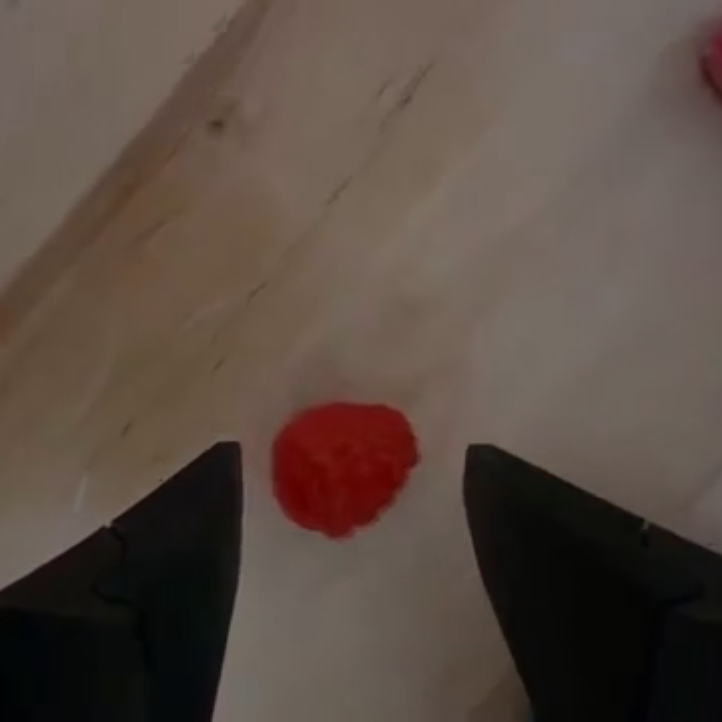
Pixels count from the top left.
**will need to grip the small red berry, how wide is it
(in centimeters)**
The width of the small red berry is 2.4 cm.

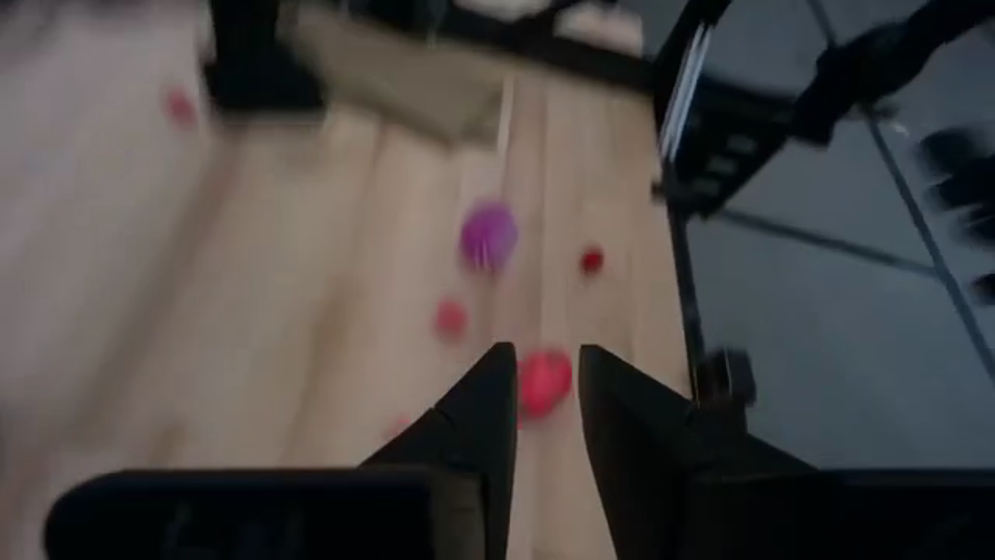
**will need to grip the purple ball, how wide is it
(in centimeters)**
The width of the purple ball is 5.0 cm.

